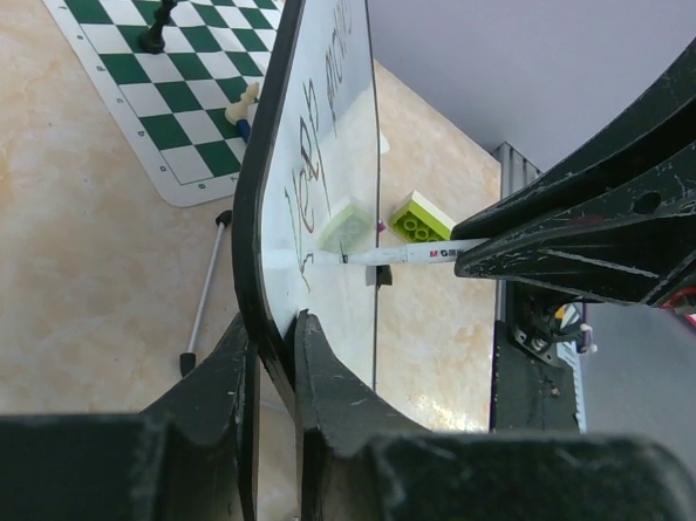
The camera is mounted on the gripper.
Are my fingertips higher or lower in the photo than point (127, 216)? Lower
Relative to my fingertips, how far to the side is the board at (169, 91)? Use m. Left 0.100 m
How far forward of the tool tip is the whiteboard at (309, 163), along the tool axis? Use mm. About 51 mm
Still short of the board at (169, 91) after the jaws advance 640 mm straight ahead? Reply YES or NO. NO
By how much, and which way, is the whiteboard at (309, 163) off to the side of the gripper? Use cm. Right 1.1 cm
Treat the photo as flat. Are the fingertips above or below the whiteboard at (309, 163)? Below
